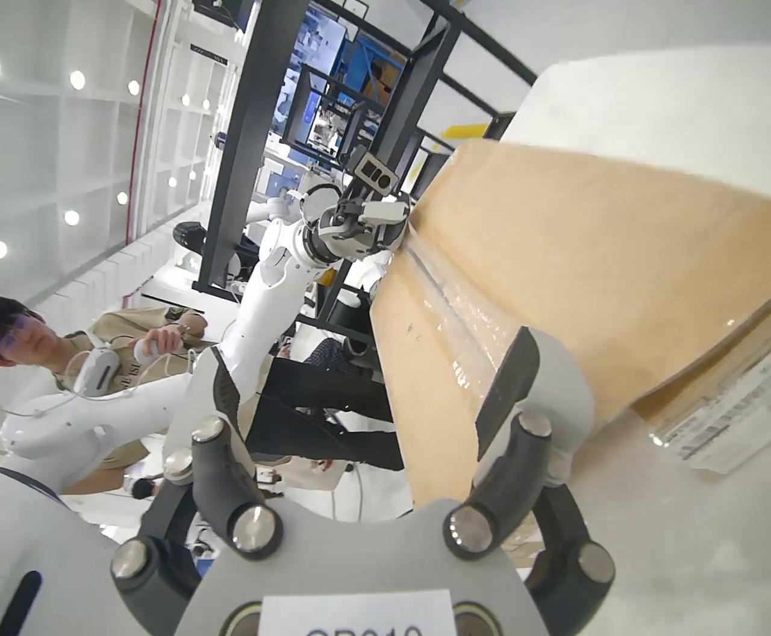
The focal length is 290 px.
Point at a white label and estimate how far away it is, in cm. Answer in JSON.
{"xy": [402, 612], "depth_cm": 4.9}
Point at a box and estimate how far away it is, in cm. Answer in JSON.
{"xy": [638, 265], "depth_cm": 11.7}
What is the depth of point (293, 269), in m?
0.432
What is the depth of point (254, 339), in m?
0.487
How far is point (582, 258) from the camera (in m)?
0.143
